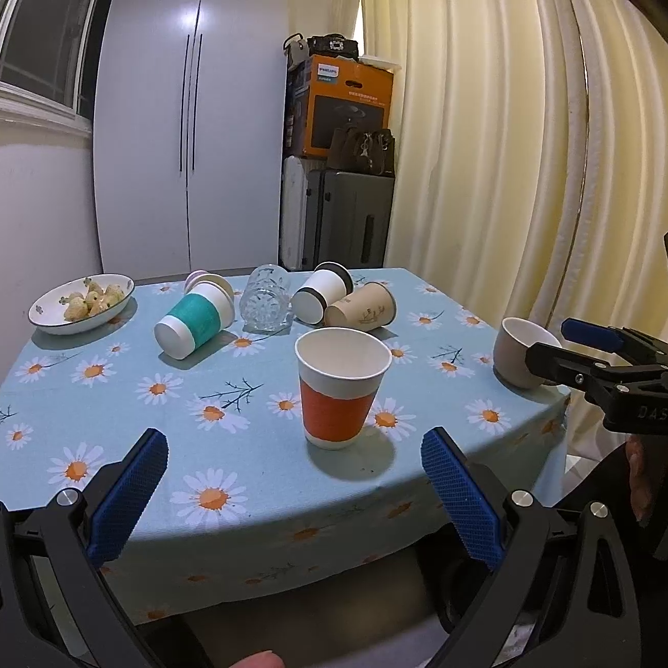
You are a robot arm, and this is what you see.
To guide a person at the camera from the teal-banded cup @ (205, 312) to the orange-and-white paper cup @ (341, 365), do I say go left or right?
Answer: Right.
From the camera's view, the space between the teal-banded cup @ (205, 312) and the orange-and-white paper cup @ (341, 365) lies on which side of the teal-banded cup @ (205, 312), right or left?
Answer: Right.
